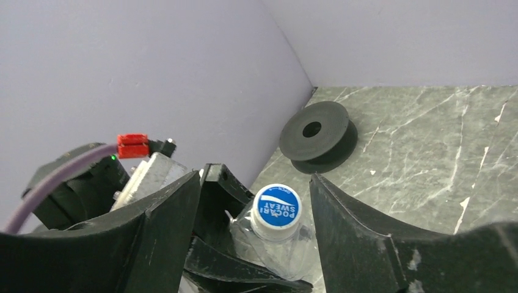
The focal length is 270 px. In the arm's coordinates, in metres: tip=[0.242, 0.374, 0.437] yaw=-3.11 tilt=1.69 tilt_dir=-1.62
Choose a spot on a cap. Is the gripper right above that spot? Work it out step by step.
Cap: at (277, 204)
Going straight down, the gripper lands at: (271, 194)
Error right in the picture ≈ 0.002 m
Error up in the picture ≈ -0.006 m
Picture right, in the arm's axes = (cos(yaw), sin(yaw)) = (cos(-3.11), sin(-3.11)) = (-1.000, -0.032)
Picture up, in the arm's axes = (-sin(yaw), cos(yaw)) = (0.032, -1.000)
Move = error right × picture right + error up × picture up = 0.002 × (-1.000, -0.032) + (-0.006) × (0.032, -1.000) = (-0.002, 0.006) m
New position = tip + move = (0.242, 0.374) + (-0.002, 0.006) = (0.240, 0.380) m
Length of the move = √((-0.002)² + 0.006²) = 0.006 m
Lined up (within 0.02 m)? 0.006 < 0.02, so yes
